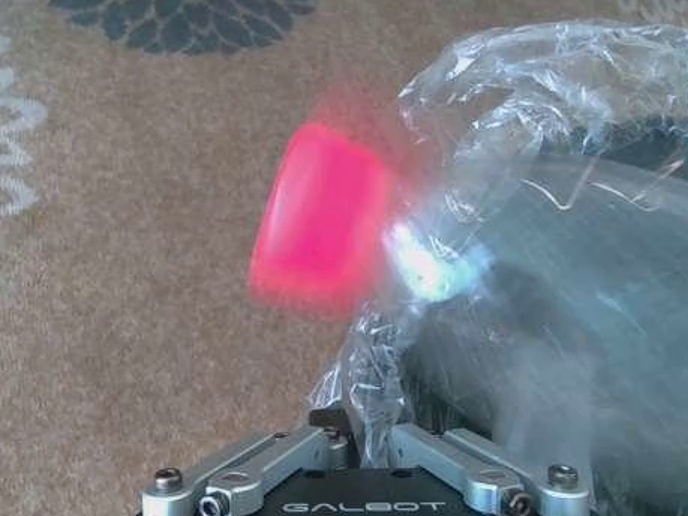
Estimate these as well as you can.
- Work out whether pixel (210, 98) or pixel (338, 336) is the more distant one.
- pixel (210, 98)
- Guess how far pixel (209, 207) is from the lens. (Unit: meters)
- 0.551 metres
- Compute the depth of pixel (29, 411) in camera coordinates. (Unit: meters)
- 0.421 metres
- Report the depth value at pixel (8, 143). (Unit: meters)
- 0.527 metres
- closer to camera: pixel (167, 126) or pixel (183, 354)?
- pixel (183, 354)
